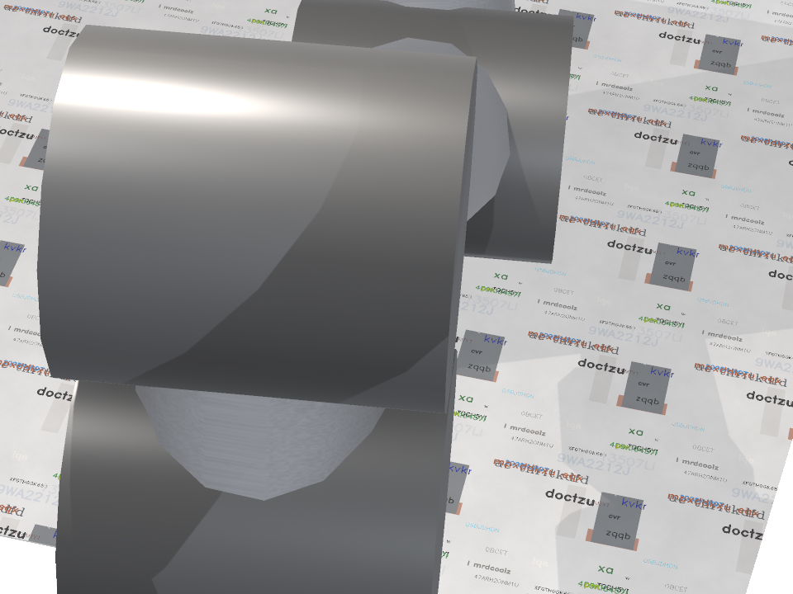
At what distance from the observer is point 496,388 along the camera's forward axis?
209.3cm

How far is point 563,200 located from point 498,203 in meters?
1.314

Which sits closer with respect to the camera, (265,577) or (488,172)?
(265,577)

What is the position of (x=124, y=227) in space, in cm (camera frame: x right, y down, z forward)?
(-7.2, -1.8, 63.2)

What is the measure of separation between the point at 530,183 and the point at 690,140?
1.397 metres

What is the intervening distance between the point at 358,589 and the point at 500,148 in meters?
0.257

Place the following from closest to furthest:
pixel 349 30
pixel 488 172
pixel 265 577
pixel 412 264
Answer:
pixel 412 264 → pixel 265 577 → pixel 488 172 → pixel 349 30

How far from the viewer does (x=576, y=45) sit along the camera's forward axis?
239.8 cm

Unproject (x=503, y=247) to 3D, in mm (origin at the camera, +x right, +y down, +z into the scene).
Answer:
(43, -20, 963)

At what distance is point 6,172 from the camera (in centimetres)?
225.9

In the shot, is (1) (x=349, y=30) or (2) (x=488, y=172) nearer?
(2) (x=488, y=172)

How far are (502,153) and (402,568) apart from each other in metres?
0.259

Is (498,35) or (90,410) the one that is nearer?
(90,410)

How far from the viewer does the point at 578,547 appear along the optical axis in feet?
6.491

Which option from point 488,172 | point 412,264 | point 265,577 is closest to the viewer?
point 412,264

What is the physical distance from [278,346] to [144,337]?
1.43 inches

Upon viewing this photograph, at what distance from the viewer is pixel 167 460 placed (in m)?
0.696

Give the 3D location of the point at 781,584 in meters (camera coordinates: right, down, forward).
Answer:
(0.068, 0.051, 0.421)

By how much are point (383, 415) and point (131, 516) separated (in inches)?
3.11

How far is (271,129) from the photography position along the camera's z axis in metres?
0.634

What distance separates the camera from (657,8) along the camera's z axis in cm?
243.9

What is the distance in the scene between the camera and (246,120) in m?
0.635

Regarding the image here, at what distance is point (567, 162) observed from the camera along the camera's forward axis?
2.285m
